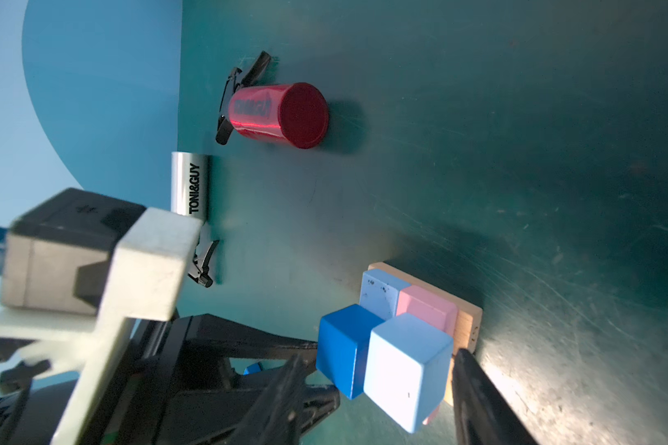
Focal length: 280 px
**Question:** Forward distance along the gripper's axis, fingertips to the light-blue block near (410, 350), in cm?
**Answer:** 2.0 centimeters

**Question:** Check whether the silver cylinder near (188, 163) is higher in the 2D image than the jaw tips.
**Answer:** Yes

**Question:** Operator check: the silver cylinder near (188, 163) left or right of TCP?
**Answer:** Left

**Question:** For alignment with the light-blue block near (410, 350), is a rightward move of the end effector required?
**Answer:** Yes

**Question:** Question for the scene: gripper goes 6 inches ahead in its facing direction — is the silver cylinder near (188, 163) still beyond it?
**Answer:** Yes

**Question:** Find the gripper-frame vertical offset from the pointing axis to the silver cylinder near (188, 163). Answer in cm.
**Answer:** Down 3.9 centimeters

